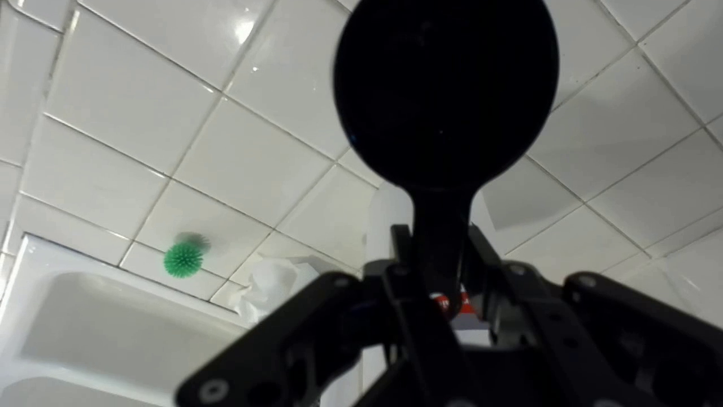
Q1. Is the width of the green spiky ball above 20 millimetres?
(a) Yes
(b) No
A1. (a)

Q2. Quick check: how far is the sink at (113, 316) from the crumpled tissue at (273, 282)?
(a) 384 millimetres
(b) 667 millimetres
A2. (a)

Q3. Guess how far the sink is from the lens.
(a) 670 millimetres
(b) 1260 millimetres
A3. (a)

